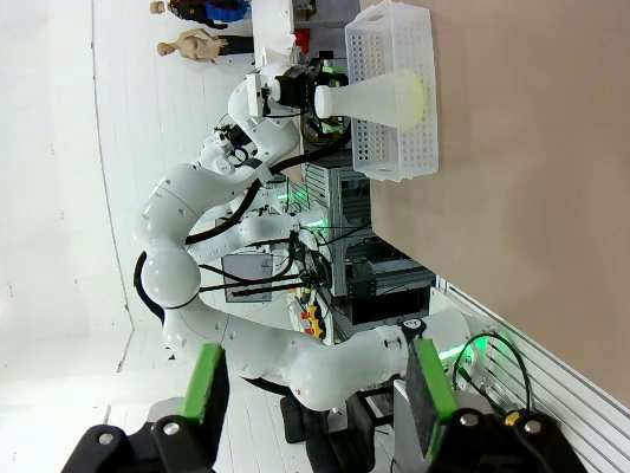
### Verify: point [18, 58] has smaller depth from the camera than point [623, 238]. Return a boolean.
false

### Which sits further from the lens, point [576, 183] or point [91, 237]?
point [91, 237]

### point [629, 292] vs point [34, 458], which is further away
point [34, 458]

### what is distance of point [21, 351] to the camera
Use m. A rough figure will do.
3.8 m

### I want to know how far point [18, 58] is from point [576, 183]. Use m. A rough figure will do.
5.0 m

